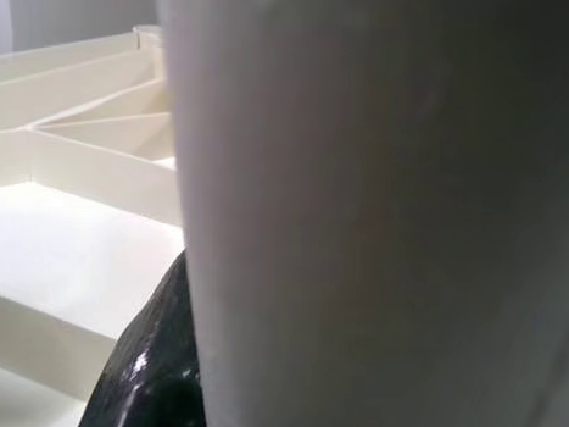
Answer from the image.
Q: If you measured from the camera, would the point at (65, 138) or the point at (385, 242) be closer?
A: point at (385, 242)
Q: Work out how far the point at (551, 189) is from the camera's viewpoint. I need it in inches. Roughly is fine. Leave out the unit.
A: 2
Q: In this image, which is closer: the point at (78, 279) or the point at (116, 367)?
A: point at (116, 367)
Q: So how far away from us is the point at (422, 362) in this picture? I need it in inches. Roughly is fine. Leave out the unit.
A: 2
Q: How far do you reckon the point at (116, 367) is from the point at (462, 106)? I need it in inches. Roughly is fine. Leave out the unit.
A: 2
Q: Determine whether the point at (462, 106) is located at a distance greater than 1 inch from the camera. Write 1 for yes and 0 for no.
A: 1
